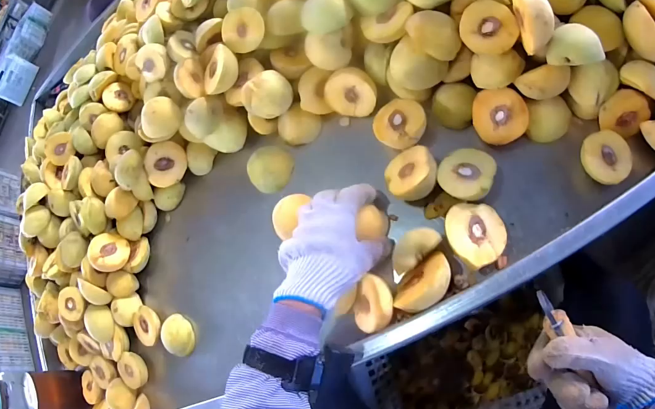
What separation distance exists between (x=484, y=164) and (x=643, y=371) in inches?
10.80

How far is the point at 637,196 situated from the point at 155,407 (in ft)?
2.54

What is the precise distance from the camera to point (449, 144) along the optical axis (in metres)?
0.45

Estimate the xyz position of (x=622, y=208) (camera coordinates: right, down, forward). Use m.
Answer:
(0.298, -0.001, 0.302)

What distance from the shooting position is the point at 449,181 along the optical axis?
397 mm

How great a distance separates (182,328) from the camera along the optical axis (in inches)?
20.61

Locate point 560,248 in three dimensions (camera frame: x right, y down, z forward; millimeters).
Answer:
(231, 41, 326)

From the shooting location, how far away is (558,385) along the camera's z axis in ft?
0.83

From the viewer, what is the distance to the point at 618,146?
0.33 m

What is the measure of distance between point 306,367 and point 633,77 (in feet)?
1.46

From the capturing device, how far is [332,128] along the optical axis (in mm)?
519

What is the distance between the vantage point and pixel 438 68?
41.3 centimetres

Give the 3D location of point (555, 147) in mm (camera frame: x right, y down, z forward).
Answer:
(270, -71, 391)

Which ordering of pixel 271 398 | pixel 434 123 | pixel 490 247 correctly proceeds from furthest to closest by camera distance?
pixel 434 123
pixel 490 247
pixel 271 398

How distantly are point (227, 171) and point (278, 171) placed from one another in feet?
0.36

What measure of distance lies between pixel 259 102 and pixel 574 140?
399 millimetres

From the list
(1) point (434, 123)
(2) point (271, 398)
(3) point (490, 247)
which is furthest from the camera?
(1) point (434, 123)

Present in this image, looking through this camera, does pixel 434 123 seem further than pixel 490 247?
Yes

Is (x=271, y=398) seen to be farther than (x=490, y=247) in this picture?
No

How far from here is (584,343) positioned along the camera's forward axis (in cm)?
24.3

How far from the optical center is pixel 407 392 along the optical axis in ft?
2.23

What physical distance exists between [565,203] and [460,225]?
0.14 meters
